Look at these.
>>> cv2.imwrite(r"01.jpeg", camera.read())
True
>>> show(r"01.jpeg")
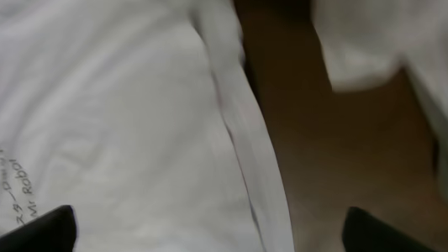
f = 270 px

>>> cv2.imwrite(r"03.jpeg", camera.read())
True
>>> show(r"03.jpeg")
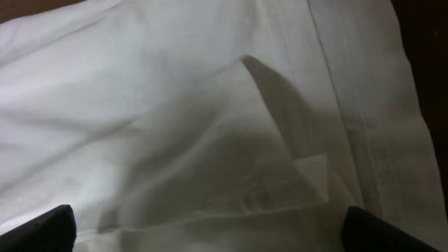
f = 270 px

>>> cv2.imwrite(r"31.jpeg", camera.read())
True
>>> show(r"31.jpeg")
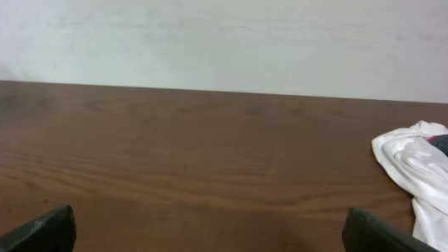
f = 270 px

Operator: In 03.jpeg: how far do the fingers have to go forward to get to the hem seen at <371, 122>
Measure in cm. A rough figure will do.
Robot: Estimated 2cm.
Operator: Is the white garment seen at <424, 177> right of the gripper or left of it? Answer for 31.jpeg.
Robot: I'm going with right.
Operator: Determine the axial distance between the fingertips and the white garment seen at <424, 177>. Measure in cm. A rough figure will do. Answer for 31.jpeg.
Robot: Roughly 20cm ahead of the tips.
